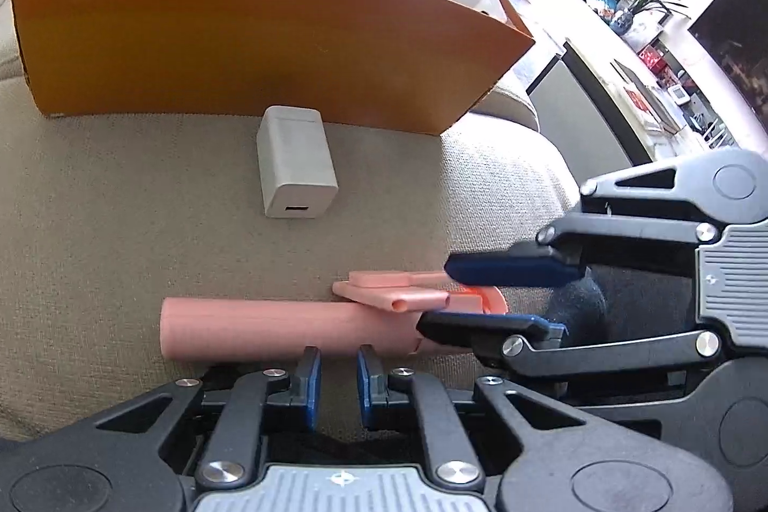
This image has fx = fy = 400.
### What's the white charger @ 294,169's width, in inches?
1.6 in

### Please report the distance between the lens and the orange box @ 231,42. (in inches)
7.0 in

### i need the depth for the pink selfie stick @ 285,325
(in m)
0.163 m

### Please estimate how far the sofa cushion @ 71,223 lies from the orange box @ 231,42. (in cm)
12.5 cm

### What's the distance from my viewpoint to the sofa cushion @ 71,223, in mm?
169 mm

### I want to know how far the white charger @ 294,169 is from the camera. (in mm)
202 mm

